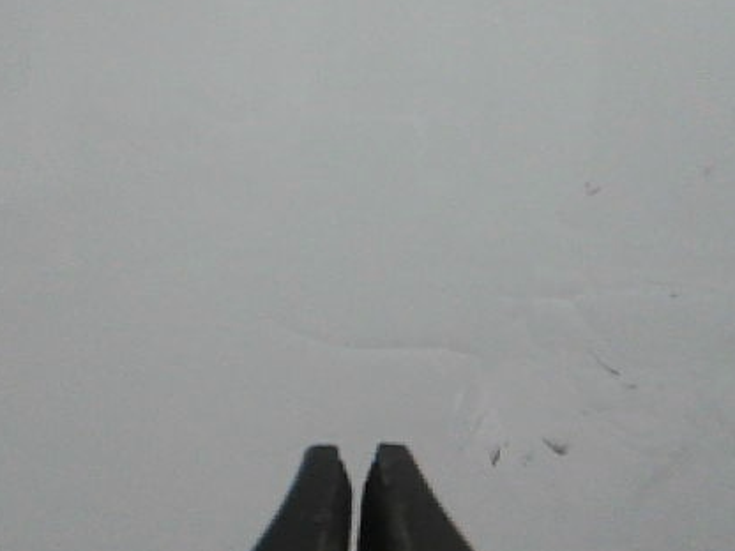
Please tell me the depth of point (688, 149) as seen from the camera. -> Maybe 236mm.
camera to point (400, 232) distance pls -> 240mm from the camera.
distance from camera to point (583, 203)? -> Looks like 239mm.
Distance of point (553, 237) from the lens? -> I'd say 240mm.
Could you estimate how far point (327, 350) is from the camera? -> Somewhere near 244mm.
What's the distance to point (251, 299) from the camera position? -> Close to 242mm.
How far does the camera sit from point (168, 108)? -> 234mm or so.
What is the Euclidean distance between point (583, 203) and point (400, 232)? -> Roughly 51mm.
